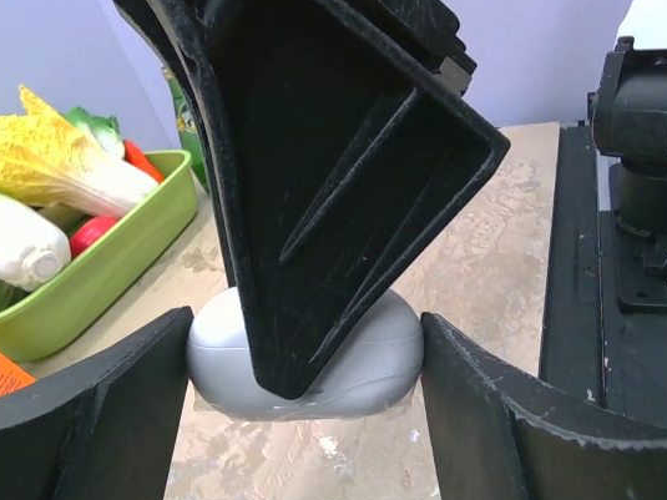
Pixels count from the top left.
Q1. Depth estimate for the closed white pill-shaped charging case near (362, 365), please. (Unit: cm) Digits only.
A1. 13

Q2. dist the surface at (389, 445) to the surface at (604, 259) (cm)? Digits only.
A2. 23

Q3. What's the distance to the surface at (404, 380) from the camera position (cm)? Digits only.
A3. 13

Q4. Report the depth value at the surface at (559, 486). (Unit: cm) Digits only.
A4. 6

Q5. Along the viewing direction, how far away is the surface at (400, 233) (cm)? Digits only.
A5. 11

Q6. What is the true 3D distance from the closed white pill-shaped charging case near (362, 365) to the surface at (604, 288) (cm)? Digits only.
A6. 32

